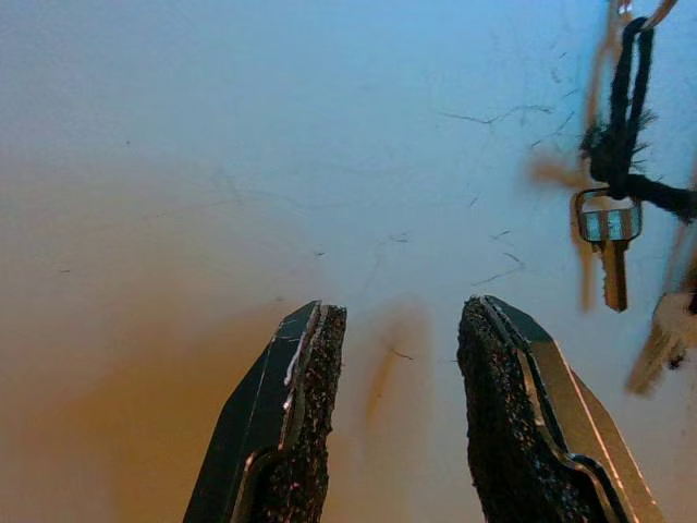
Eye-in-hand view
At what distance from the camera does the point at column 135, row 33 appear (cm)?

The point at column 135, row 33 sits about 10.1 cm away.

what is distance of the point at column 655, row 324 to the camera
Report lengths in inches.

I'd say 6.2 in.

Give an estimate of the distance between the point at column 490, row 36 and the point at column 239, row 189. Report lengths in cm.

It's about 7.8 cm.

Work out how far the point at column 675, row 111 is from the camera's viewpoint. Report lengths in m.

The depth is 0.131 m.

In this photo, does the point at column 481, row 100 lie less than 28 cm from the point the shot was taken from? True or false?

True

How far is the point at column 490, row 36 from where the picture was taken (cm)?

Somewhere near 11.7 cm.

